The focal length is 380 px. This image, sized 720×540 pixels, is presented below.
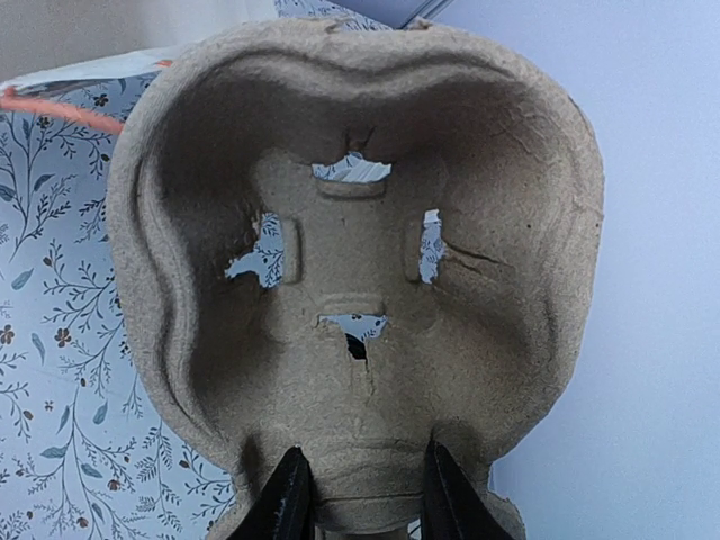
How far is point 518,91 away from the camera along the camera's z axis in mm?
66

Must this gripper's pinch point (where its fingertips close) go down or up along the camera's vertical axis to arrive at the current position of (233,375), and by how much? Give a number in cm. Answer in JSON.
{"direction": "up", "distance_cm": 2.5}

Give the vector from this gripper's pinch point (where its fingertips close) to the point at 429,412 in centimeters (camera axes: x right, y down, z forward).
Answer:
(1.6, -1.4, 0.2)

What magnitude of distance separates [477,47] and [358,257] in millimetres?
68

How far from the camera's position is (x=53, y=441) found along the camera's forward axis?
25.7 cm

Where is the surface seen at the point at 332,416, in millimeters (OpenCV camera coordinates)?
(-7, 37, 91)

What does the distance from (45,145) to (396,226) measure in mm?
431

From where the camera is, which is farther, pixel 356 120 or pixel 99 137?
pixel 99 137

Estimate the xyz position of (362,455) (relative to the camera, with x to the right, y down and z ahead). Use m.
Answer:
(0.000, 0.045, 0.084)

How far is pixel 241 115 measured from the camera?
76 mm

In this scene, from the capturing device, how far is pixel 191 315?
2.94 inches

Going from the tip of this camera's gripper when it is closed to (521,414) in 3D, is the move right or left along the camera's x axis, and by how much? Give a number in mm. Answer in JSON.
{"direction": "right", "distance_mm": 37}

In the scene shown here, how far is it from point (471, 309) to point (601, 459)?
53.6cm

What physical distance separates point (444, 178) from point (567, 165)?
0.039 metres

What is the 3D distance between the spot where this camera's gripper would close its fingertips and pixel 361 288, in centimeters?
5.1

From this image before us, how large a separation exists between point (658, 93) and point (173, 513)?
780mm

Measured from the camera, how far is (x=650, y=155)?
0.401m

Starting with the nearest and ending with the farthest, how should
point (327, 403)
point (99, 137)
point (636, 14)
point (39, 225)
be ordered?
point (327, 403)
point (39, 225)
point (99, 137)
point (636, 14)

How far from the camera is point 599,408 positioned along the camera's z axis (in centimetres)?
45.3

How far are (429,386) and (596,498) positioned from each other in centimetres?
56.5

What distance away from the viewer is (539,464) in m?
0.520

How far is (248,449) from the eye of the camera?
0.083 metres

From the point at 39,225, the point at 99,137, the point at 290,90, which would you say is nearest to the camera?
the point at 290,90

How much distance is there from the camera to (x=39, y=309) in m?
0.282

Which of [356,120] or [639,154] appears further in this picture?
[639,154]

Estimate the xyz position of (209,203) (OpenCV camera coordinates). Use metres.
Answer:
(-0.036, -0.015, 0.086)
